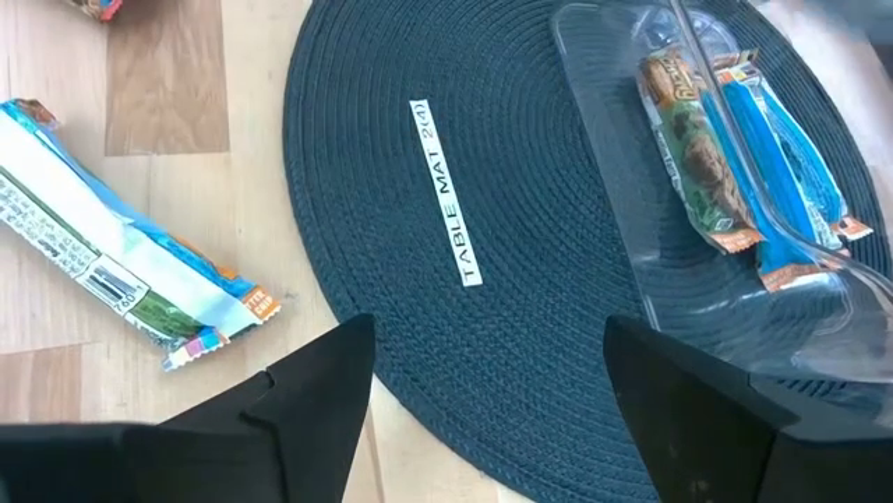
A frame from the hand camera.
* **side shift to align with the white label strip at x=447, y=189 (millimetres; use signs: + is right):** -10
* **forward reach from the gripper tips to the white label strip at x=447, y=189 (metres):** 0.11
